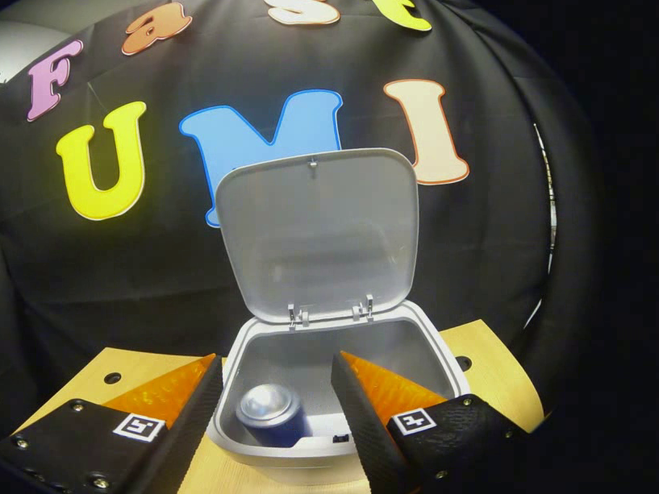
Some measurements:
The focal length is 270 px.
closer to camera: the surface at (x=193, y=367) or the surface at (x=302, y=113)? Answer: the surface at (x=193, y=367)
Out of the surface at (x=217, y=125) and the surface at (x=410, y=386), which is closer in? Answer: the surface at (x=410, y=386)
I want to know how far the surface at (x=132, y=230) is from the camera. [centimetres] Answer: about 47.5 cm
